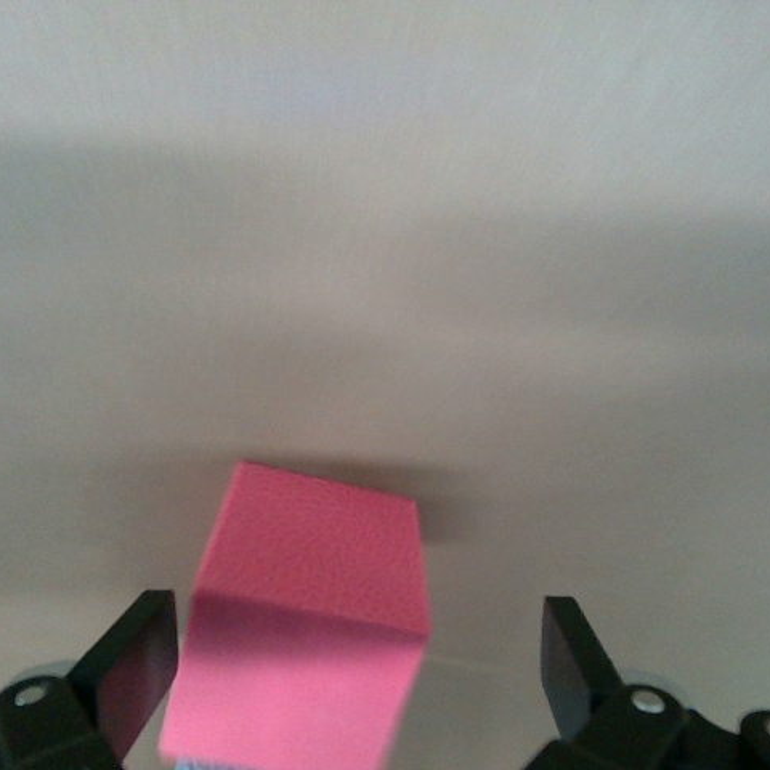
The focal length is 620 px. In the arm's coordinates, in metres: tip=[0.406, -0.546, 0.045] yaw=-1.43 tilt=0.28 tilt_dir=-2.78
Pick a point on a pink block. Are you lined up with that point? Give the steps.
Pink block: at (310, 613)
Going straight down, the gripper lands at: (360, 626)
Gap right in the image ≈ -0.011 m
Gap up in the image ≈ 0.018 m
Image right, in the arm's axes = (cos(yaw), sin(yaw)) = (cos(-1.43), sin(-1.43)) = (0.140, -0.990)
Image up, in the arm's axes = (-sin(yaw), cos(yaw)) = (0.990, 0.140)
Move = gap right × image right + gap up × image up = -0.011 × (0.140, -0.990) + 0.018 × (0.990, 0.140) = (0.016, 0.013) m
New position = tip + move = (0.406, -0.546) + (0.016, 0.013) = (0.422, -0.533) m
Length of the move = √(0.016² + 0.013²) = 0.021 m
Lined up (within 0.02 m)? 0.021 ≥ 0.02, so no
